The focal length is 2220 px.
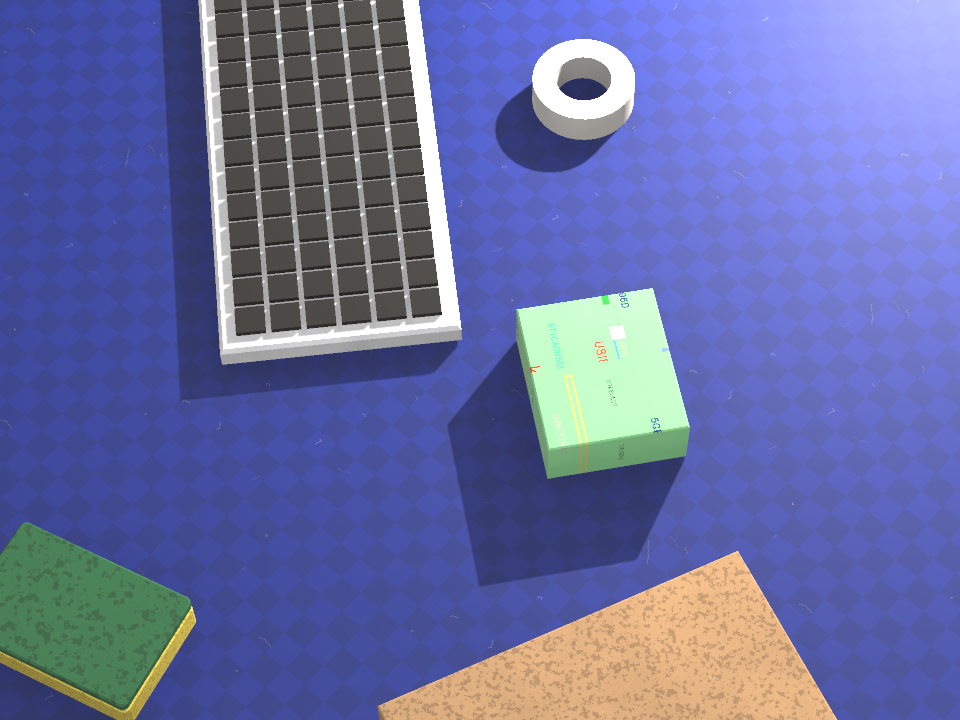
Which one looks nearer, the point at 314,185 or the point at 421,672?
the point at 421,672

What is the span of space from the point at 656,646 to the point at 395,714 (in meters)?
0.124

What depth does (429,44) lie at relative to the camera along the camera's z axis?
4.319 feet

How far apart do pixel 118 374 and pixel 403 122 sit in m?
0.220

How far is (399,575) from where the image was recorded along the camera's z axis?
1.131 metres

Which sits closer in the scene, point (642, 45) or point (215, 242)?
point (215, 242)

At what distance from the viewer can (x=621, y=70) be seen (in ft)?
4.197

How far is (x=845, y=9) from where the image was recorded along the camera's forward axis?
1.326 metres

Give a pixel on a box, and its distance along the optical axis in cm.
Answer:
(601, 383), 115.3 cm

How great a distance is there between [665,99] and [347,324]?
24.3cm

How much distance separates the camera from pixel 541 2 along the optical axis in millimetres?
1332

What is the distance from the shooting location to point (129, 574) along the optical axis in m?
1.106

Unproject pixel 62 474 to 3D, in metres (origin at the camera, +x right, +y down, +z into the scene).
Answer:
(-0.219, 0.060, 1.165)

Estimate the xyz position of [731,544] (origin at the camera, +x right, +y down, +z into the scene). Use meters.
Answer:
(0.129, 0.094, 1.137)

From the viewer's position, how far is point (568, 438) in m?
1.136

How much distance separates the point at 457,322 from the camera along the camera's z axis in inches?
47.06

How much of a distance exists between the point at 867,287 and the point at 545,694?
339 mm

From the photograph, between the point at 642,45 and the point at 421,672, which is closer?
the point at 421,672
